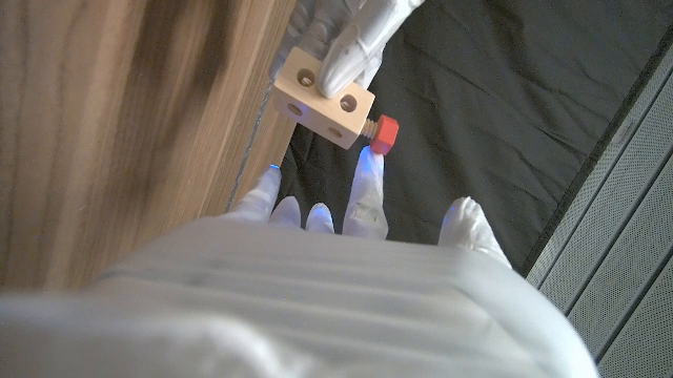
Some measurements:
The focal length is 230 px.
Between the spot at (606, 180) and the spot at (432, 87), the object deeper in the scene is the spot at (606, 180).
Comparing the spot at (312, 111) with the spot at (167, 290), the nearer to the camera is the spot at (167, 290).
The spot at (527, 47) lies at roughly 62.5 centimetres from the camera.
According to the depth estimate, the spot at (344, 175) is 67.7 centimetres from the camera.
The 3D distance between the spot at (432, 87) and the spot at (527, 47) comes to 26.5 centimetres.
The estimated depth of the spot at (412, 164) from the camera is 67.3 centimetres.
